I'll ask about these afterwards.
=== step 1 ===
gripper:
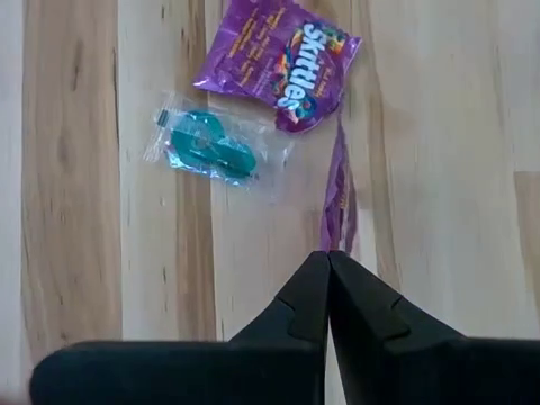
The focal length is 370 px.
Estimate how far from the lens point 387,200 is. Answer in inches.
around 7.9 in
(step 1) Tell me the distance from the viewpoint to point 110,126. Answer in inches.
around 7.4 in
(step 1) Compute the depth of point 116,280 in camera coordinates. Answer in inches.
around 7.1 in
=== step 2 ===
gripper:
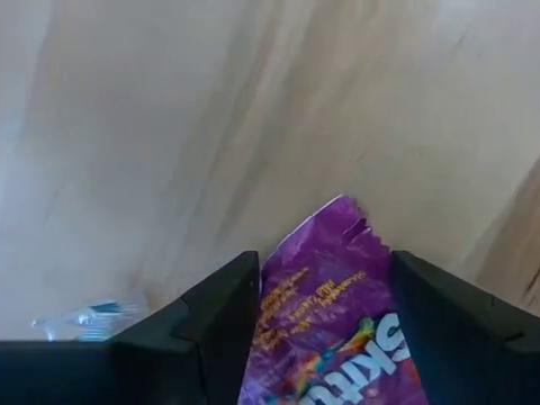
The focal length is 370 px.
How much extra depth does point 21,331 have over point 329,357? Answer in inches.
around 1.0 in
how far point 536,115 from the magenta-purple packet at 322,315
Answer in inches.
around 3.1 in
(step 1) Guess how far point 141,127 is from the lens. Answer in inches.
around 7.5 in
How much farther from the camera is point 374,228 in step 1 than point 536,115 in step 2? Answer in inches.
4.3 in
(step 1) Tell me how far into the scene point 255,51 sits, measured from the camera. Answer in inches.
around 7.6 in
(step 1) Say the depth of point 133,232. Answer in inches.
around 7.3 in
